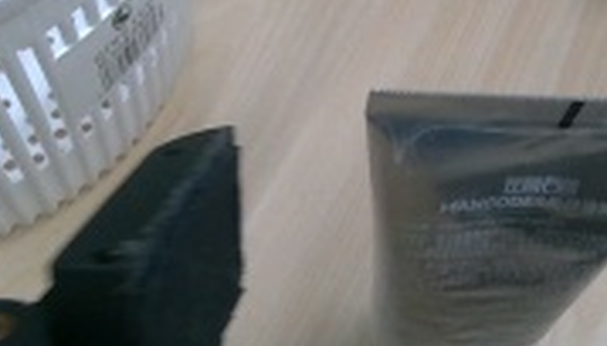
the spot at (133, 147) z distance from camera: 11 in.
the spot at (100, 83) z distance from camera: 9 in.
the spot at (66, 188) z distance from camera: 10 in.
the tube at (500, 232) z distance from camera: 5 in.
